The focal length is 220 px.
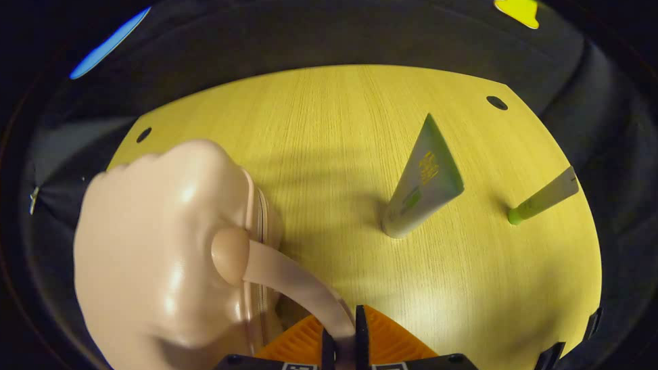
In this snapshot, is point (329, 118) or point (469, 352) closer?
point (469, 352)

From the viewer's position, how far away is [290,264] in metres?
0.11

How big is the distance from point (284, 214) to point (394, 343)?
19.1 centimetres

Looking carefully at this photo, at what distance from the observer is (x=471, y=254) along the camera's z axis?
0.20 meters

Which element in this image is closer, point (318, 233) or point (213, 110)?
point (318, 233)

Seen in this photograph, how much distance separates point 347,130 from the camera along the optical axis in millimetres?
305

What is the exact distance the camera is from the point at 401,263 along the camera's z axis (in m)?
0.20

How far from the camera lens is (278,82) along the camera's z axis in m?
0.39

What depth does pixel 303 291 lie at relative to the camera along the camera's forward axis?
10.1 cm

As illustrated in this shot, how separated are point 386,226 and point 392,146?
135 mm

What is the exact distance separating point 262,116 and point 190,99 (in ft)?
0.84

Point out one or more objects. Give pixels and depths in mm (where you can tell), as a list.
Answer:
- bright green cap (514, 217): 208 mm
- glossy pale pink hard-shell suitcase (151, 268)
- yellow wood-grain table (334, 132): 303 mm

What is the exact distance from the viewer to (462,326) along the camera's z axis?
0.15 metres

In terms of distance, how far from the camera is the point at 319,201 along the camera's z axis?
9.64 inches

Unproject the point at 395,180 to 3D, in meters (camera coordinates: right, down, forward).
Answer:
(0.080, -0.007, 0.255)

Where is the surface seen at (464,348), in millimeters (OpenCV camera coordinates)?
(152, 206, 139)

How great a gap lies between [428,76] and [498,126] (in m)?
0.19
